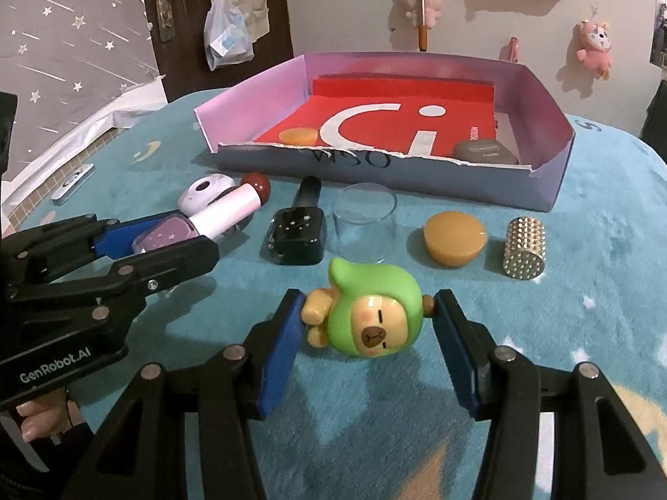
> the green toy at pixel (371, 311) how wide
The green toy at pixel (371, 311) is approximately 1.7 inches in width.
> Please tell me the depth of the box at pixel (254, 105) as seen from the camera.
Seen from the camera, the box at pixel (254, 105) lies at a depth of 12.3 inches.
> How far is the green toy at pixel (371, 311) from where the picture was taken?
The green toy at pixel (371, 311) has a depth from the camera of 4.0 inches.
